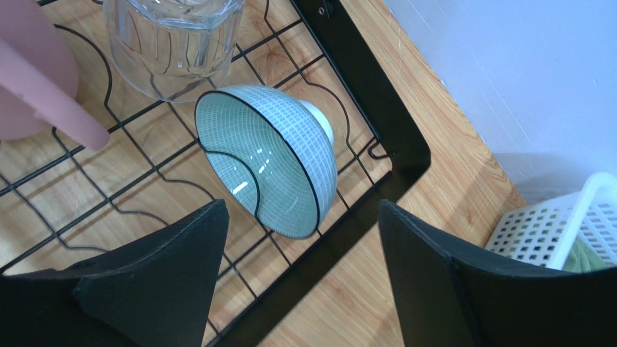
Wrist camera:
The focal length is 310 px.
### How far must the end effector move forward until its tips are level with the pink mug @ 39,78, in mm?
The pink mug @ 39,78: 33 mm.

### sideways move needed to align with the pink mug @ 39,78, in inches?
That's 4.5 in to the left.

